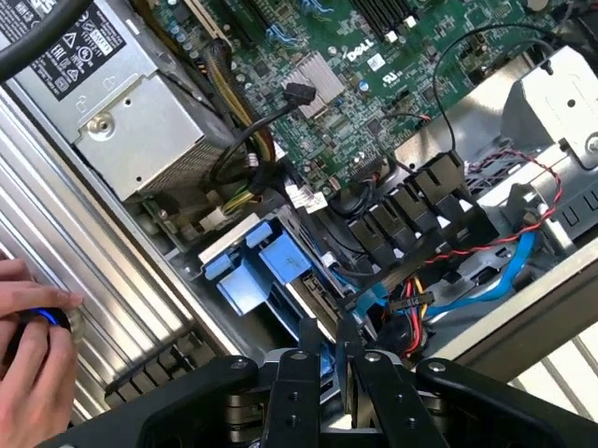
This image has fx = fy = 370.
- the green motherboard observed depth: 34.4 centimetres
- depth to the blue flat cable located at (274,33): 32.9 centimetres
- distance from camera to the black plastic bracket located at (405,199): 28.3 centimetres
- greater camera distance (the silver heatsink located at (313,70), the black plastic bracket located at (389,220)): the silver heatsink
